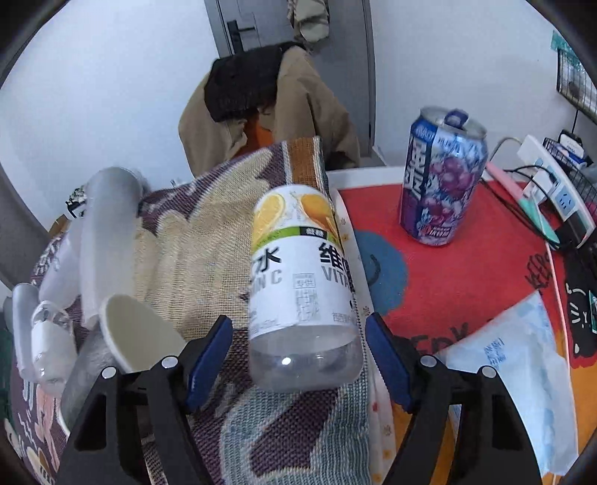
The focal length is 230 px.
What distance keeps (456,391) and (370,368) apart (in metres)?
0.09

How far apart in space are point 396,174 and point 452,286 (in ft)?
0.55

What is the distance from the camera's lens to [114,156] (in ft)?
4.00

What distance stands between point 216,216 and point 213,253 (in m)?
0.04

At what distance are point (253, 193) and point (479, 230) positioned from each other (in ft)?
0.81

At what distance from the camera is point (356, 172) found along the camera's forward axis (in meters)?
0.28

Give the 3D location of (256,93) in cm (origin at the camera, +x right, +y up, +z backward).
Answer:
(-11.7, 45.0, -51.2)

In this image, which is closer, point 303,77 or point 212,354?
point 212,354

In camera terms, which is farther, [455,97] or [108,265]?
[455,97]

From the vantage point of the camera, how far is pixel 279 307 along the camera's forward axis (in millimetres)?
109

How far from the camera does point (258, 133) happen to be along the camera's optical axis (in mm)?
620

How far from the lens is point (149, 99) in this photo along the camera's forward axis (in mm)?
990

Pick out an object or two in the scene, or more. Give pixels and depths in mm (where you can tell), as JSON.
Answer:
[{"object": "power strip", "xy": [552, 187]}, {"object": "purple drink can", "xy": [440, 179], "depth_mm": 135}, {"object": "red mat", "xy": [466, 269], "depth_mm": 171}, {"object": "tissue pack", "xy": [515, 381]}]

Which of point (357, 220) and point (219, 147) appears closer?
point (357, 220)

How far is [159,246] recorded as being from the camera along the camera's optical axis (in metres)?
0.23

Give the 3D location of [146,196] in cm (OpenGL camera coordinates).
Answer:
(-21.2, 8.3, -26.2)

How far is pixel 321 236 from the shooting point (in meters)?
0.14

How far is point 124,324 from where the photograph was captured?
3.91 inches
